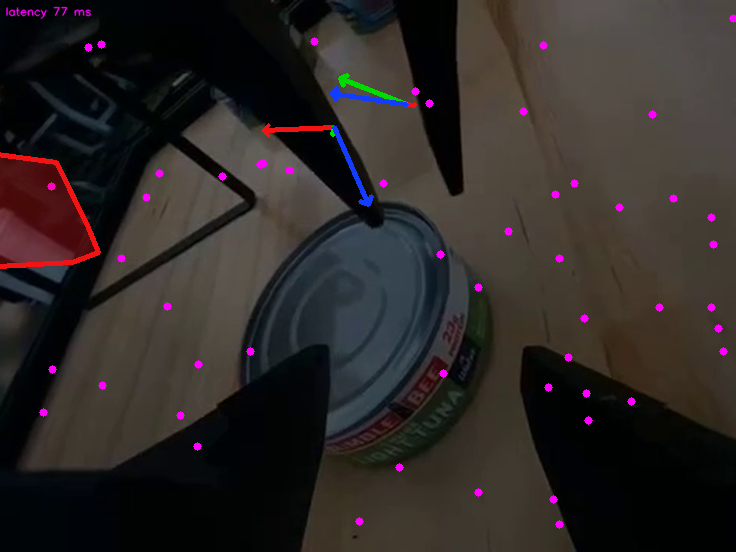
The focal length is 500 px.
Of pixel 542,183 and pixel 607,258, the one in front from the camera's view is pixel 607,258.
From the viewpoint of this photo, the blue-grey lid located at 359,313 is 158 mm away.
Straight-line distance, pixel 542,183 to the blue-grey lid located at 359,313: 83 mm.
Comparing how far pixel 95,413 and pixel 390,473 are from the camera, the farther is pixel 95,413.
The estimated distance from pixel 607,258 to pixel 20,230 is 3338 mm.
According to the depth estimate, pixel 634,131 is 165 mm from the camera.
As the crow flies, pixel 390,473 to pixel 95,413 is 234 mm.
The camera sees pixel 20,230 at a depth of 2816 mm.
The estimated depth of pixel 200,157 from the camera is 296 mm.
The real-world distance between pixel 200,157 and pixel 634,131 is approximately 231 mm.
